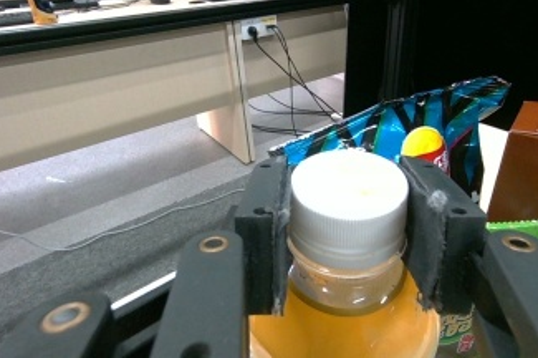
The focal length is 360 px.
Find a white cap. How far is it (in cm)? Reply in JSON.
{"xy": [341, 204], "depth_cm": 7.5}
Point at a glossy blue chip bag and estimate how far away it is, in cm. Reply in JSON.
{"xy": [449, 110], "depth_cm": 25.1}
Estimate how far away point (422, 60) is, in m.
1.388
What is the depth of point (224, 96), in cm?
156.5
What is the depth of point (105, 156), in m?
1.904
